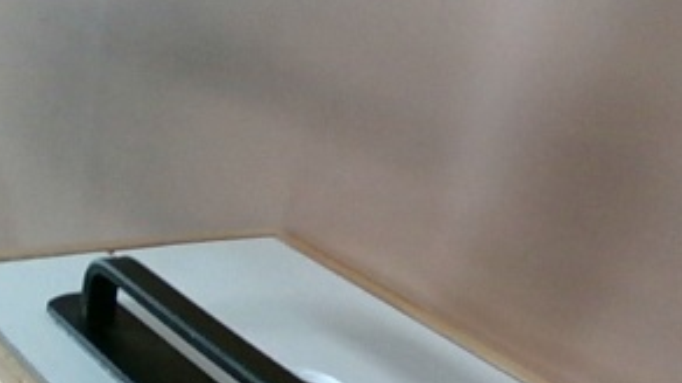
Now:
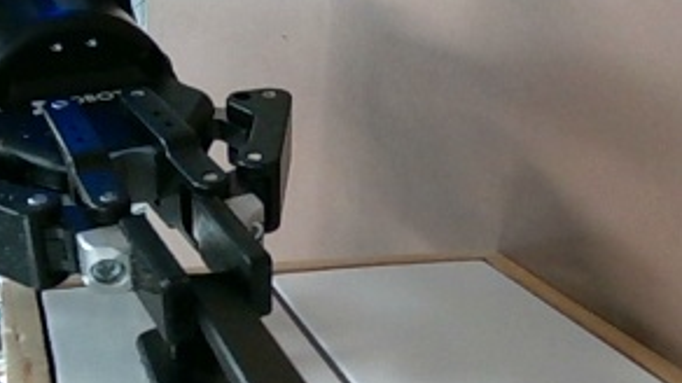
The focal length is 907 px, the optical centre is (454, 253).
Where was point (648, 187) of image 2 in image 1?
[406, 188]
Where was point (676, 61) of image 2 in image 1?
[428, 104]
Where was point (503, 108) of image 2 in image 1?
[287, 117]
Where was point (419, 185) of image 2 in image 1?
[204, 169]
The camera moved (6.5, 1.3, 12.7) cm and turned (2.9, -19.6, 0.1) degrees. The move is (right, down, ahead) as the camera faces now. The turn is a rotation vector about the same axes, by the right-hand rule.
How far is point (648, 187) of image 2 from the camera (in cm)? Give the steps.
Match in image 1: (406, 188)
Lens distortion: small
Without the rotation = (406, 188) rotated by (-2.9, 19.6, -0.1) degrees = (724, 233)
Parallax in x = 724 - 648 = 76 px
Pixels from centre = 724 - 454 = 270 px
Depth = (focal length · move right - pixels from centre · move ahead) / parallax = (907 · 6.5 - 270 · 12.7) / 76 = (5895.5 - 3429) / 76 = 2466.5 / 76 = 32.5 cm
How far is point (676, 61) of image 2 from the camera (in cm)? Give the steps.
Match in image 1: (428, 104)
Lens distortion: small
Without the rotation = (428, 104) rotated by (-2.9, 19.6, -0.1) degrees = (747, 145)
Parallax in y = 145 - 61 = 84 px
Pixels from centre = 145 - 253 = -108 px
Depth = (focal length · move down - pixels from centre · move ahead) / parallax = (907 · 1.3 - (-108) · 12.7) / 84 = (1179.1 - (-1371.6)) / 84 = 2550.7 / 84 = 30.4 cm
